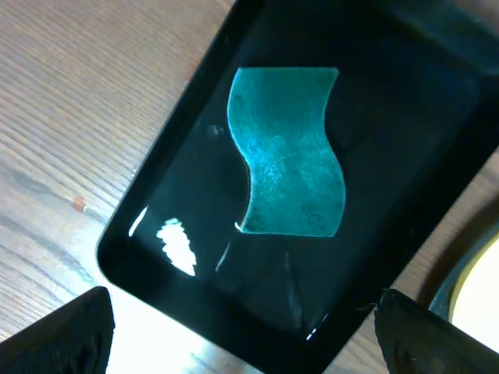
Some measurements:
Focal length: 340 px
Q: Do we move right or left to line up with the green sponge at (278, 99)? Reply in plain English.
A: In the photo, the green sponge at (278, 99) is found to the right of the gripper.
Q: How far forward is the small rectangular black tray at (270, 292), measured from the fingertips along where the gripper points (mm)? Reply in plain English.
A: The along-axis distance from the fingertips to the small rectangular black tray at (270, 292) works out to 142 millimeters.
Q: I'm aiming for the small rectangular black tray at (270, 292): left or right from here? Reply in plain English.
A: Relative to the gripper, the small rectangular black tray at (270, 292) is on the right.
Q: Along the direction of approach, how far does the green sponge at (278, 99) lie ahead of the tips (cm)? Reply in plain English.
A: The fingertips would draw level with the green sponge at (278, 99) after a forward move of 15.7 centimeters.
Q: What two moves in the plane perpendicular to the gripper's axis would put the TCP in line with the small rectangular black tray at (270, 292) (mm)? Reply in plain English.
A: The alignment correction needed for the small rectangular black tray at (270, 292) in the tool frame is 22 millimeters to the right and 129 millimeters down.
